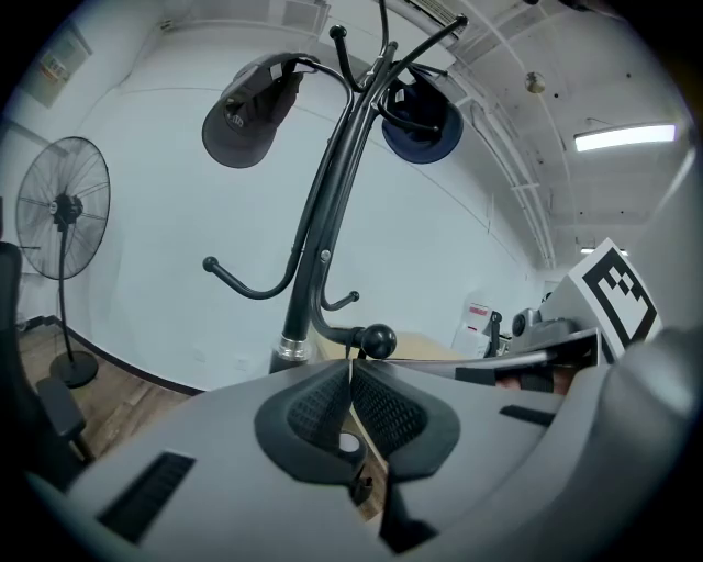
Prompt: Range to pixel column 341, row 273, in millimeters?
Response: Close to 1098 mm.

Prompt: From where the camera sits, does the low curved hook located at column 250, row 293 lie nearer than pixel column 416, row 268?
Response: yes

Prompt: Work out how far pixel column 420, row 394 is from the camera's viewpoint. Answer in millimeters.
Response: Close to 62 mm.

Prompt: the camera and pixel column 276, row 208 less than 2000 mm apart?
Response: yes

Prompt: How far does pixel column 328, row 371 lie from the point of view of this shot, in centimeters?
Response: Maybe 9.3 cm.

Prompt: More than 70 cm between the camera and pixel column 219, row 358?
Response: yes

